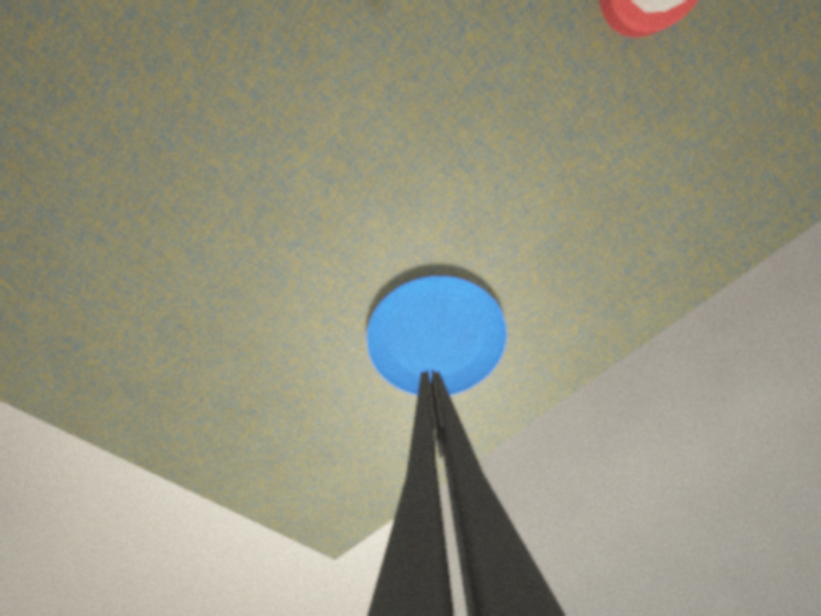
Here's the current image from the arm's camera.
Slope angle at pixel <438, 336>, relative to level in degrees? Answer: 0
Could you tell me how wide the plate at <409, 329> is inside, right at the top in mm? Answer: 178
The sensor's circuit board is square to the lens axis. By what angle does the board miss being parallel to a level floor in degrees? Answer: 26
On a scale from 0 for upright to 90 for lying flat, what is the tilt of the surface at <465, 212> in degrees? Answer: 90
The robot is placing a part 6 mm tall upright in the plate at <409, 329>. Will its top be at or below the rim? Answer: Yes
